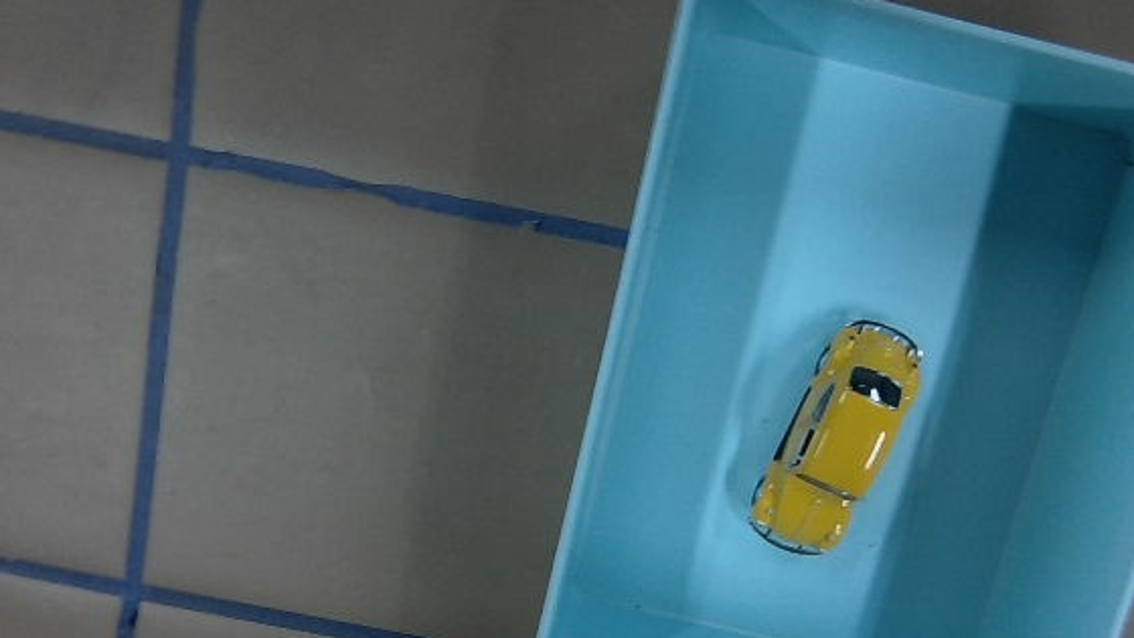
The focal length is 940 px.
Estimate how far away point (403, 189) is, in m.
0.474
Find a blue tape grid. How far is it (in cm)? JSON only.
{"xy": [177, 152], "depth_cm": 47.3}
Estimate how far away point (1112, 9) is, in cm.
45.3
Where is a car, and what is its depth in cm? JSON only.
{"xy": [833, 450], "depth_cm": 44.8}
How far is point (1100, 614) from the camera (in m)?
0.402
